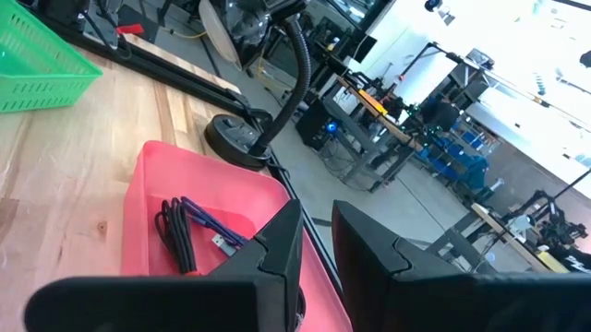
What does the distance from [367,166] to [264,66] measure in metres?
2.005

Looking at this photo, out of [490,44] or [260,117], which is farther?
[490,44]

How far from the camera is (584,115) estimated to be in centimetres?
384.0

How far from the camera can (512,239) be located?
194.7cm

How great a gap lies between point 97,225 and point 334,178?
3145 mm

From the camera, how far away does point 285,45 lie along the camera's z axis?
165.12 inches

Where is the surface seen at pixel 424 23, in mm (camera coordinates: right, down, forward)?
(1989, -2166, 4558)

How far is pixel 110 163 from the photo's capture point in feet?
1.107

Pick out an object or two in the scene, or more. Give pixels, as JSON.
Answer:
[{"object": "purple cable", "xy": [215, 226]}]

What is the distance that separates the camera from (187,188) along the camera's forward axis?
1.191 feet

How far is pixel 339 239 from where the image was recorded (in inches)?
3.76

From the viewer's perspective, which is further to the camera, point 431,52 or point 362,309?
point 431,52

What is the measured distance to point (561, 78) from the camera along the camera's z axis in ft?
12.975

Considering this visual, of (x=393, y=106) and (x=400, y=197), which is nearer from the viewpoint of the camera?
(x=393, y=106)

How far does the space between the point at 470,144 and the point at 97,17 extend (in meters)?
5.006

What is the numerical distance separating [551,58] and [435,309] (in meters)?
5.403

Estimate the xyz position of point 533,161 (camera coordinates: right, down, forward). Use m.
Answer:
(3.239, -0.036, 4.019)

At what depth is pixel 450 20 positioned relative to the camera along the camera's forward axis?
4461 mm
